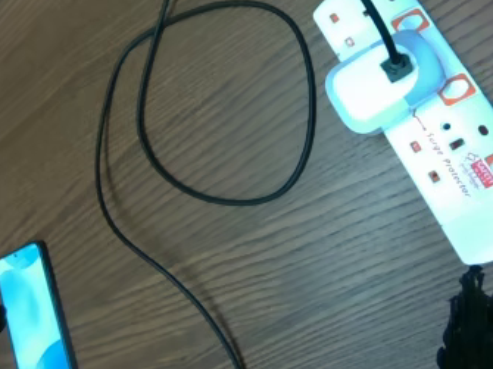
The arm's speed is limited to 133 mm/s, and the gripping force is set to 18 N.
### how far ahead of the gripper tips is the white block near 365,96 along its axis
21.1 centimeters

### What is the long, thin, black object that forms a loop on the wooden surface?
A black cable

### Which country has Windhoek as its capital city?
Namibia

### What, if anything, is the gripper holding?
Nothing visible

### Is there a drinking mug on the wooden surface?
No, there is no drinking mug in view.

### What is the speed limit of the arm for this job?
133 mm/s

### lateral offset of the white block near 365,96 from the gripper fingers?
right by 8.9 centimeters

